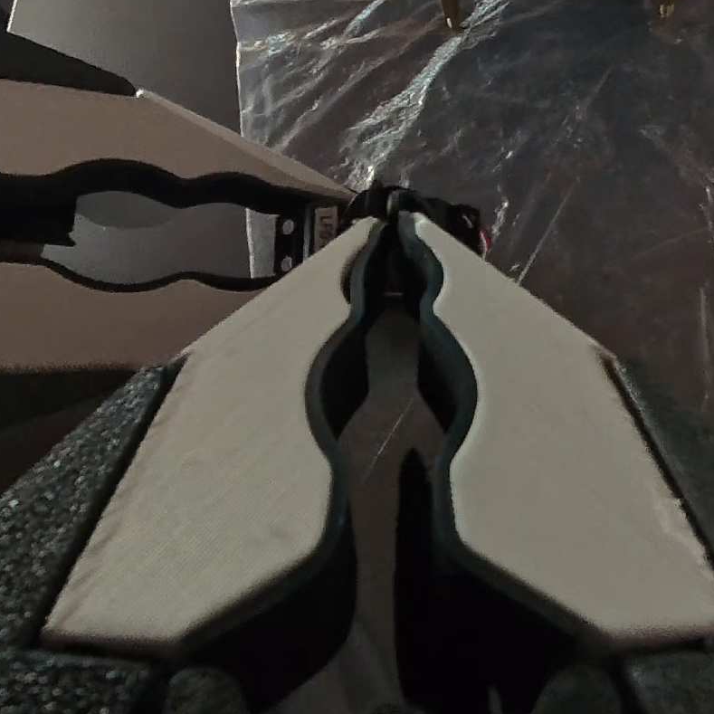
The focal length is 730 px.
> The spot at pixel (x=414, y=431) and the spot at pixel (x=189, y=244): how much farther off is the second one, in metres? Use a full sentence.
The depth of the spot at pixel (x=189, y=244) exceeds that of the spot at pixel (x=414, y=431) by 0.049 metres.
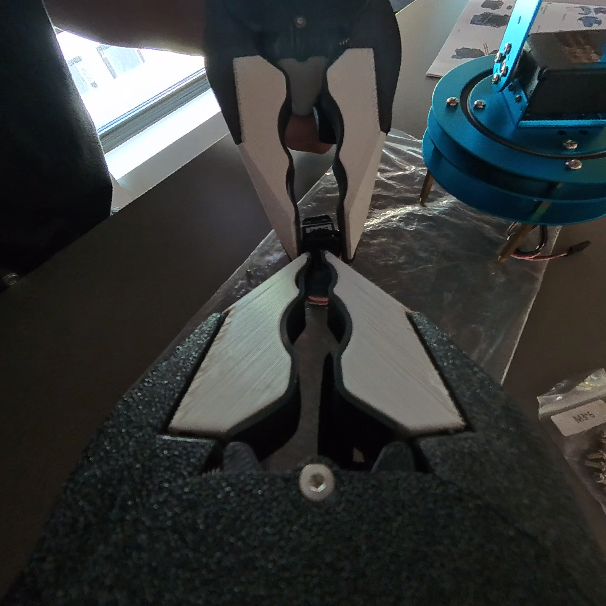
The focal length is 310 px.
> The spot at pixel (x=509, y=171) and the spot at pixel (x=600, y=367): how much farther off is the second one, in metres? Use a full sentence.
The depth of the spot at pixel (x=600, y=367) exceeds that of the spot at pixel (x=509, y=171) by 0.025 metres.
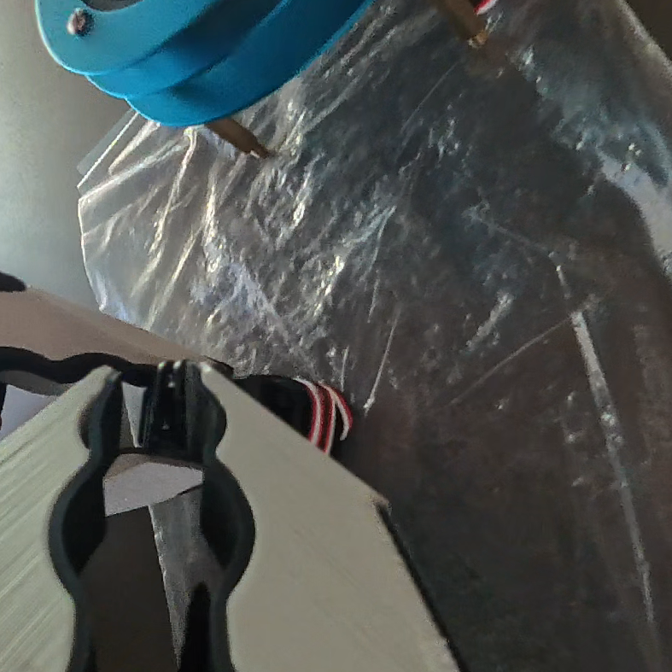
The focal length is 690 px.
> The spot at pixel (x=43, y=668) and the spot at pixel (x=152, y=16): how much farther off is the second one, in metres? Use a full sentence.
The depth of the spot at pixel (x=152, y=16) exceeds that of the spot at pixel (x=43, y=668) by 0.100 metres.
